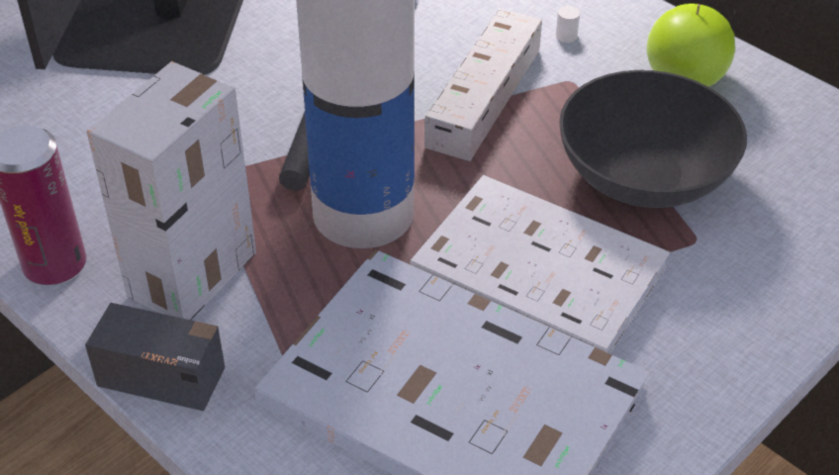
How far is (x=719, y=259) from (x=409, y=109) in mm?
295

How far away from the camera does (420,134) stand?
1.165 meters

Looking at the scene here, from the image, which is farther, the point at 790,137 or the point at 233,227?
the point at 790,137

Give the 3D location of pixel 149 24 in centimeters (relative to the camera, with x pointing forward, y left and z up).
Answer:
(126.7, 27.2, 21.5)

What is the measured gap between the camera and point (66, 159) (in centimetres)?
114.0

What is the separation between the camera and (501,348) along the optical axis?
3.156 feet

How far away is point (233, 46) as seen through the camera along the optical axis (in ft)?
4.131

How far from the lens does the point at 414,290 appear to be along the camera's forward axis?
1.003m

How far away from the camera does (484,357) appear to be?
0.956m

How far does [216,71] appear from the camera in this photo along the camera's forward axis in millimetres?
1230

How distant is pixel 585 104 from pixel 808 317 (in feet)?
0.907

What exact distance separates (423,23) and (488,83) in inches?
6.42

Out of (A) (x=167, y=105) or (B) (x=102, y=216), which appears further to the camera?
(B) (x=102, y=216)

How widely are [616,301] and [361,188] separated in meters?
0.223

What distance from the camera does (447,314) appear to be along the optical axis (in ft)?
3.235

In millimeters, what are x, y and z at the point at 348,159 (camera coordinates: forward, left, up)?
(991, 56, 61)

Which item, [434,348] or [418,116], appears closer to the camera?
[434,348]
